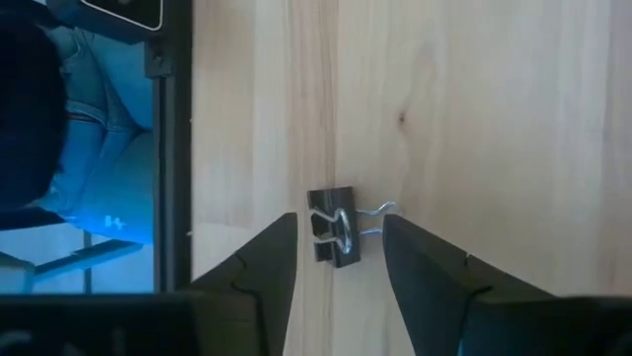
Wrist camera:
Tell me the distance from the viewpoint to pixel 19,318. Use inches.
1.2 in.
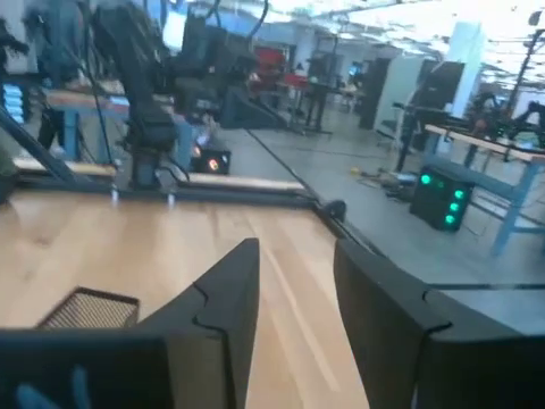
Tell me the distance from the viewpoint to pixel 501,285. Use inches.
100.6 in.
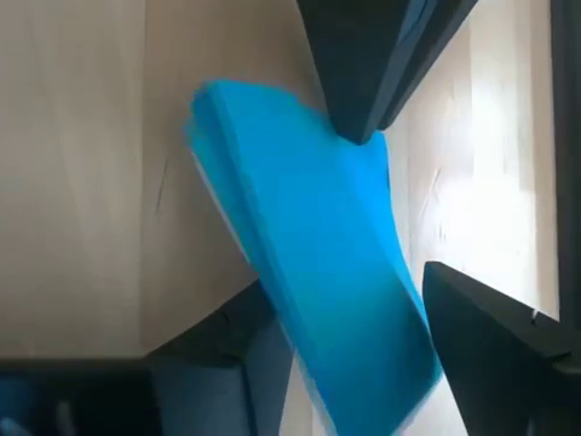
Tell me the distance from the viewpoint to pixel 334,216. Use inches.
3.8 in.
